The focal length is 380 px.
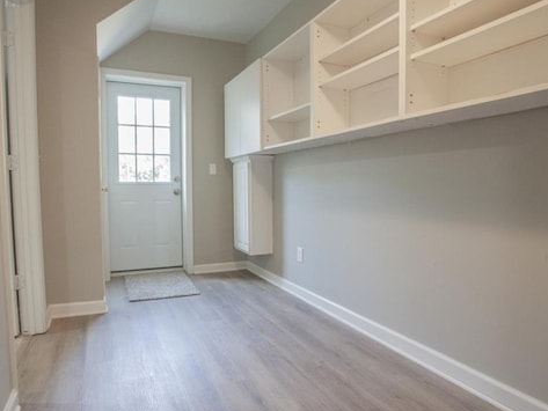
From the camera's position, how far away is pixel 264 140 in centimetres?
317

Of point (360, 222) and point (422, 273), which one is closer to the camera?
point (422, 273)

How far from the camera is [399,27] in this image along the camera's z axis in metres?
1.82

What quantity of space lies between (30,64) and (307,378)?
8.24 feet

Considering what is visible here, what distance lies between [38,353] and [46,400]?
580 mm

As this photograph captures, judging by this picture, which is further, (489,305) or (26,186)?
(26,186)

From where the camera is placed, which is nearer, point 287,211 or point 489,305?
point 489,305

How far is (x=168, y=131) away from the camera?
4209 mm

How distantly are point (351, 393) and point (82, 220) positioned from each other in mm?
2176

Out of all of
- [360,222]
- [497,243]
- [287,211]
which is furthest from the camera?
[287,211]

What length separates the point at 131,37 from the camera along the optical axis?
371 centimetres

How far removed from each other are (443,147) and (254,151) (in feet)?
5.77

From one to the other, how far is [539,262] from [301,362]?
3.94 feet

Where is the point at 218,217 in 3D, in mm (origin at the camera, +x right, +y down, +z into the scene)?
(-626, 132, 4231)

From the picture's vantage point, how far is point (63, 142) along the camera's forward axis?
2680 mm

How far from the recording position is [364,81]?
2.29 m

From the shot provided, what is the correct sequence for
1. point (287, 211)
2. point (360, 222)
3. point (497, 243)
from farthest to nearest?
point (287, 211), point (360, 222), point (497, 243)

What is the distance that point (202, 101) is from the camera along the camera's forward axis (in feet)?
13.5

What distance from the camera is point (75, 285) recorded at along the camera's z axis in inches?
109

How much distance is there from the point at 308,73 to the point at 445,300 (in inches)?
75.8

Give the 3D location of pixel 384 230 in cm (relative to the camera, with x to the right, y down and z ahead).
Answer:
(65, 15, 229)

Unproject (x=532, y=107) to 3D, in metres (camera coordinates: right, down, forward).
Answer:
(0.97, -0.37, 1.48)

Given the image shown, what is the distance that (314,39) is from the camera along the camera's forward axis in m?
2.37
